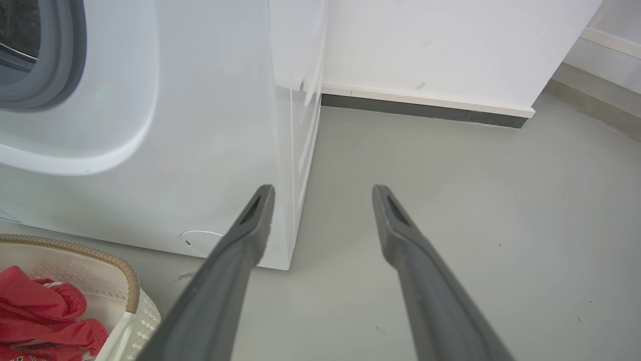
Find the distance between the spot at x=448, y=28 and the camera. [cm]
64.5
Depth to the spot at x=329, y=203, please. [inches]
22.9
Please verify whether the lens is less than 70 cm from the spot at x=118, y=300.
yes
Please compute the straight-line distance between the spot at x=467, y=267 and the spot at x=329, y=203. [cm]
31.1
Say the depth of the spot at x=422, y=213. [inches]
22.3
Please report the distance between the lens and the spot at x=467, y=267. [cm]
48.0
